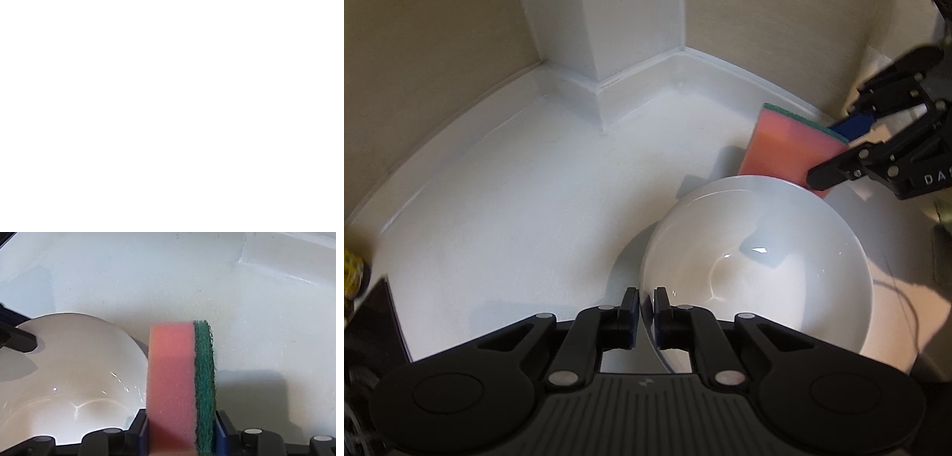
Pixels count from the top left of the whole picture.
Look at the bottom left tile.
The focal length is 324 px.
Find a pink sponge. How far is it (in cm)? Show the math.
Pixel: (172, 389)
Endpoints: (146, 398), (215, 398)
Apparent span = 215 - 146 = 69 px
Actual span ≈ 3.0 cm
Depth = focal length · actual span / apparent span = 324 · 3.0 / 69 = 14.1 cm
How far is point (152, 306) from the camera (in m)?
0.33
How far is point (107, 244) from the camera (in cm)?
39.9
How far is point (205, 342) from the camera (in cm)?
14.9
